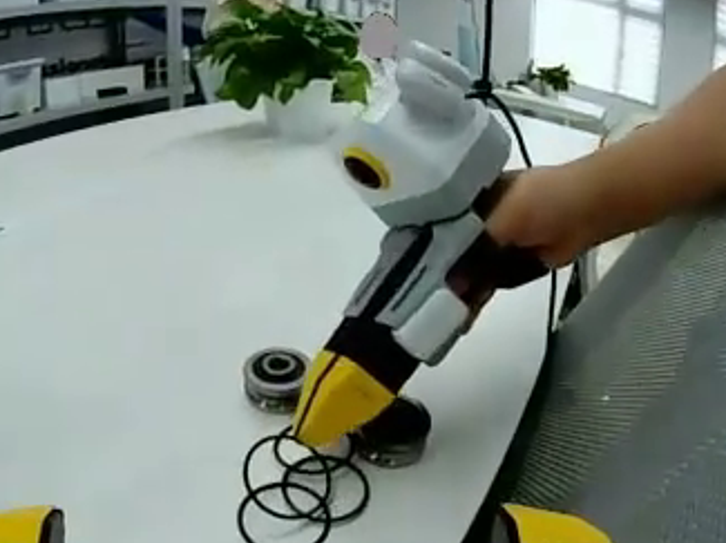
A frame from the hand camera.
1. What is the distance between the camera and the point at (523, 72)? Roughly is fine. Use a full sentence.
The distance between the lens and the point at (523, 72) is 522 cm.
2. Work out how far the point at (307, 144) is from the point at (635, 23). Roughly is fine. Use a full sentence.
The Euclidean distance from the point at (307, 144) to the point at (635, 23) measures 556 cm.
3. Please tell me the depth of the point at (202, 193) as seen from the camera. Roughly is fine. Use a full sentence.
Relative to the camera, the point at (202, 193) sits at a depth of 60 cm.
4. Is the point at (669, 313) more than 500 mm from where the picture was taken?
No
